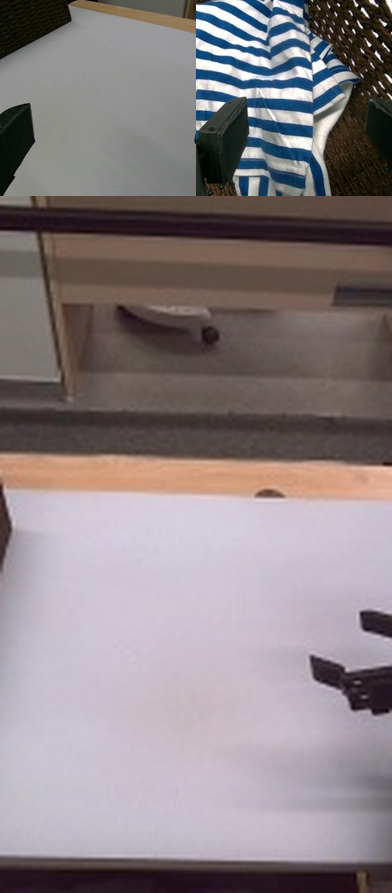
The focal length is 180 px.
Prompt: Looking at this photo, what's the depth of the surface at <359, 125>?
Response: 18.4 centimetres

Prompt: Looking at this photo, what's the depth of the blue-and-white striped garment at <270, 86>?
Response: 15.5 centimetres

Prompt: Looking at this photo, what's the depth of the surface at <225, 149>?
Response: 6.8 centimetres

